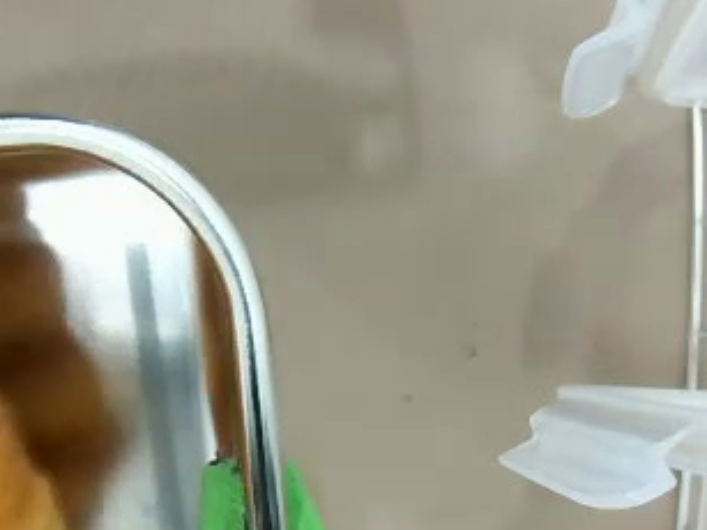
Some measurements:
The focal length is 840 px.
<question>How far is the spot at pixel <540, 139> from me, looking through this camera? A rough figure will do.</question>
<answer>26 centimetres</answer>
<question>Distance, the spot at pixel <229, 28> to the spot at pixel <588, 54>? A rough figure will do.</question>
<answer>11 centimetres</answer>
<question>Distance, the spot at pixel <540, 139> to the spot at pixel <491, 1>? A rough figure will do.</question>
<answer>5 centimetres</answer>
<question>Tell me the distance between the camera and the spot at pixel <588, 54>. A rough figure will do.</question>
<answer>24 centimetres</answer>
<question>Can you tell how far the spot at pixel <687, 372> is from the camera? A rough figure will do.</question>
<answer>26 centimetres</answer>
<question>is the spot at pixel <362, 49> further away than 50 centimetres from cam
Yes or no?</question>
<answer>No</answer>
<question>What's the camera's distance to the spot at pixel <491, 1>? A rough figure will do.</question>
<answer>25 centimetres</answer>
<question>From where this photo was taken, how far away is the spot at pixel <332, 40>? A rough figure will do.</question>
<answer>26 centimetres</answer>
